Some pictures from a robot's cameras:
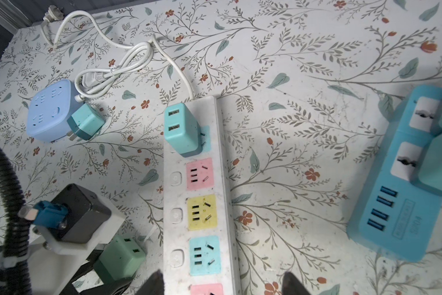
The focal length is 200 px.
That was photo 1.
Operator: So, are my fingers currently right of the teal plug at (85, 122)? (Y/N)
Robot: Y.
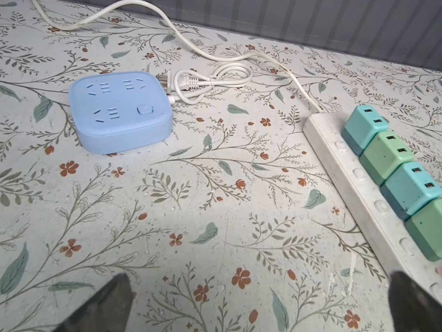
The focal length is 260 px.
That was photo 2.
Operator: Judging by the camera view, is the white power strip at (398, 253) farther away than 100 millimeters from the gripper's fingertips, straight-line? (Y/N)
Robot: Y.
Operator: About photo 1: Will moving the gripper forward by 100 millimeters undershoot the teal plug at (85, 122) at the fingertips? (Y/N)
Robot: Y.
